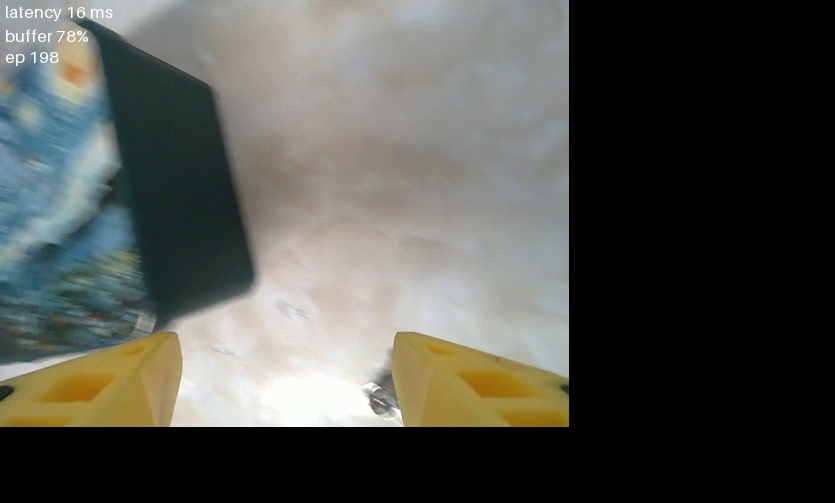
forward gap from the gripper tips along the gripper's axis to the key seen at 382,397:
37 mm
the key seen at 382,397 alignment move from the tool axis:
right: 44 mm, down: 69 mm
